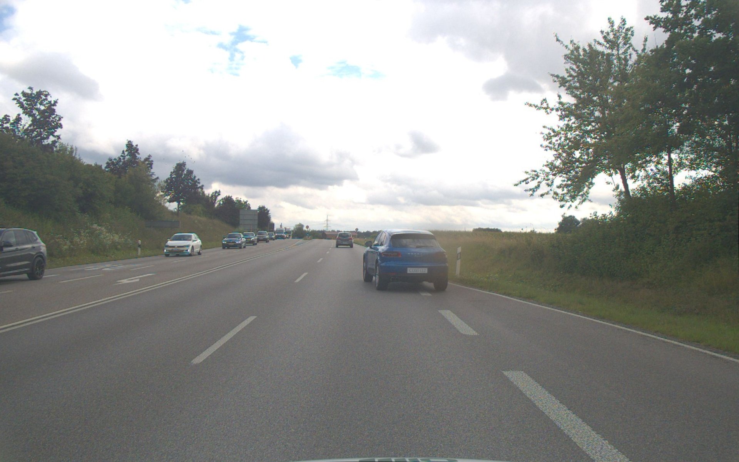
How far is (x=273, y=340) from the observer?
8.68 metres

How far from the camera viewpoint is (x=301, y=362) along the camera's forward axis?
24.0 ft

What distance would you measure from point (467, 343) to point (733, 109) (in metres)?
12.7

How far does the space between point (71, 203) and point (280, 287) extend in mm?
30138

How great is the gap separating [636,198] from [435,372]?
16.4 m

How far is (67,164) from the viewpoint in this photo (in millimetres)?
43296

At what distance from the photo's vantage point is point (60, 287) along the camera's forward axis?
17705 millimetres

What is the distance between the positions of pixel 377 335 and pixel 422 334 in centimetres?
67

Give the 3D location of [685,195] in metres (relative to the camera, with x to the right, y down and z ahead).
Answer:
(9.91, -0.96, 19.86)

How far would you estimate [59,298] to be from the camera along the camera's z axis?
14760mm

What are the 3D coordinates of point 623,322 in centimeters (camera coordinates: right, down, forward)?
(452, 164, 1132)

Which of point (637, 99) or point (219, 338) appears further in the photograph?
point (637, 99)

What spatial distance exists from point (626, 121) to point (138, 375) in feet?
56.4

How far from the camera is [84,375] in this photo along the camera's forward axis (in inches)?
262

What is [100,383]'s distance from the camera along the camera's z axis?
659 centimetres

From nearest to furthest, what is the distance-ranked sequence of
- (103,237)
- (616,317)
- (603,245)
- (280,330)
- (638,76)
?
1. (280,330)
2. (616,317)
3. (638,76)
4. (603,245)
5. (103,237)

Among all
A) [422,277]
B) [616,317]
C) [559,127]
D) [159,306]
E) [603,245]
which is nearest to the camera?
[616,317]

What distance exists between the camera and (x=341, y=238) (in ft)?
200

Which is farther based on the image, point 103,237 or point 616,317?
point 103,237

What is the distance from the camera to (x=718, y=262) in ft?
50.0

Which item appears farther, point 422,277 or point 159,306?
point 422,277

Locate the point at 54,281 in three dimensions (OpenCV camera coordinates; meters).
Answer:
(-10.34, 1.67, 20.03)

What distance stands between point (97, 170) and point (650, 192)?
40427 millimetres
